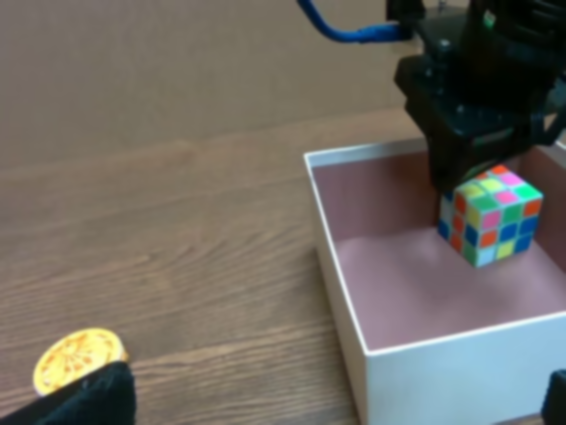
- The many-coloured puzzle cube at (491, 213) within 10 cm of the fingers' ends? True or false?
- False.
